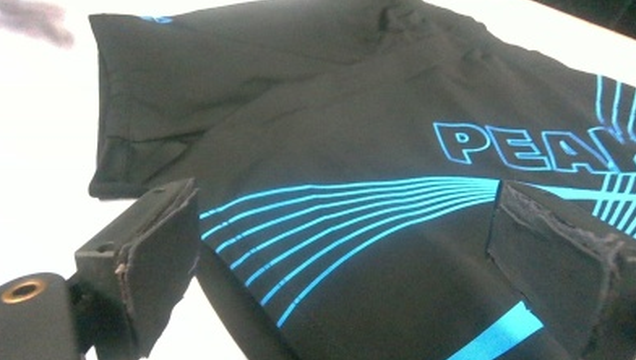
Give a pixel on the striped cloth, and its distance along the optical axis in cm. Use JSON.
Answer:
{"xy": [354, 146], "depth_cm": 21.0}

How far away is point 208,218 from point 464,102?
19.3cm

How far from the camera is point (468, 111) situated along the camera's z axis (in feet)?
0.807

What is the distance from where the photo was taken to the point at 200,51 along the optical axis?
0.952 feet

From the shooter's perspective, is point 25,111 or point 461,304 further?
point 25,111

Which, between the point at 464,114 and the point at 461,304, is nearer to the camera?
the point at 461,304

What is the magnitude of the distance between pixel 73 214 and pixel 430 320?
0.180 meters

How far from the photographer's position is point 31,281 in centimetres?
6.0

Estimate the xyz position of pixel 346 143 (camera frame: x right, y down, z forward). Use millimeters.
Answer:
(17, -22, 211)

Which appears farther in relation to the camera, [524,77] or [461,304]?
[524,77]

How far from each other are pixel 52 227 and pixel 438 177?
0.671 ft

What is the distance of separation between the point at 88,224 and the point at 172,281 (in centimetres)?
12.9

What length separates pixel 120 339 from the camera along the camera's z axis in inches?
2.48

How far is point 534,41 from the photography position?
33.7cm

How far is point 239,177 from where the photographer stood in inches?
7.07

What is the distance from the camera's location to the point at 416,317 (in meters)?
0.147

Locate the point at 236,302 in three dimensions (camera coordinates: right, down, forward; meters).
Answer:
(-0.034, 0.051, 0.146)

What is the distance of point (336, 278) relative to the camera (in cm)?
15.5
